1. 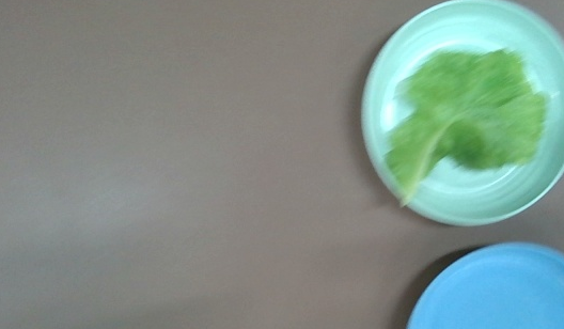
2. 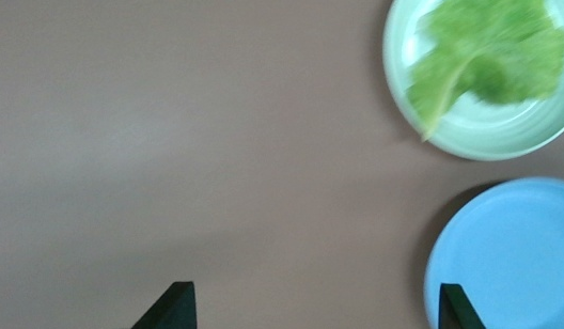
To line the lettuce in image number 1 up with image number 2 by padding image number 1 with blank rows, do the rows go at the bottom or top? Bottom.
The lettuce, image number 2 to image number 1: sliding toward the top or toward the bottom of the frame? Toward the bottom.
